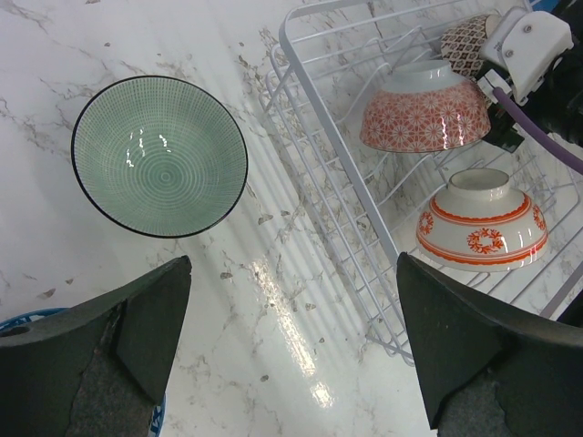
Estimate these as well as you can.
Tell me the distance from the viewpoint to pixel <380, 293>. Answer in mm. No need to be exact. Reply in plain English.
About 370mm.

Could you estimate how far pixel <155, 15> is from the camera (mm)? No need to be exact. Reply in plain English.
310mm or so.

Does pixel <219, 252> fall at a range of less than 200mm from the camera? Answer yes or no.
no

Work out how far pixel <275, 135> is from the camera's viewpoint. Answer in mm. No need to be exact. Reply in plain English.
The camera is 344mm from pixel <275, 135>.

